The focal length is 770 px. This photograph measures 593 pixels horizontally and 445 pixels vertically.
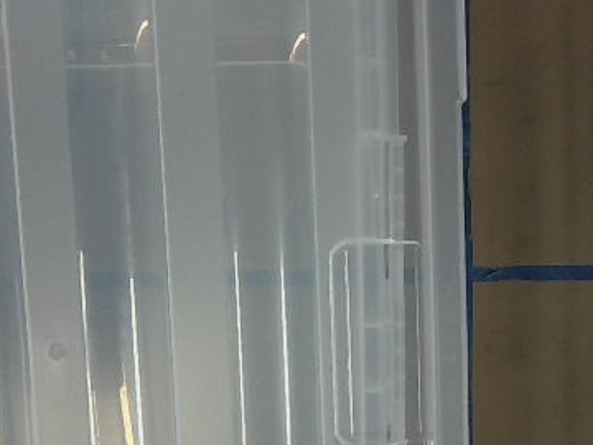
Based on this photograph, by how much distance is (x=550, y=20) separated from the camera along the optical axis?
46.1 cm

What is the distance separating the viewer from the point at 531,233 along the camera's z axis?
0.466 m

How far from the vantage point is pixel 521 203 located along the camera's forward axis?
46.6cm

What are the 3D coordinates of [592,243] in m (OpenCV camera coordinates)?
(0.183, 0.012, 0.461)

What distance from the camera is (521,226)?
1.532ft

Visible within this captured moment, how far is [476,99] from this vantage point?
468 millimetres

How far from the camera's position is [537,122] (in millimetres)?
464

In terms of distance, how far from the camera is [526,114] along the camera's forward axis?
18.30 inches

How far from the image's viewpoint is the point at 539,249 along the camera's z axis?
18.34 inches

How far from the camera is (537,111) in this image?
1.522 ft
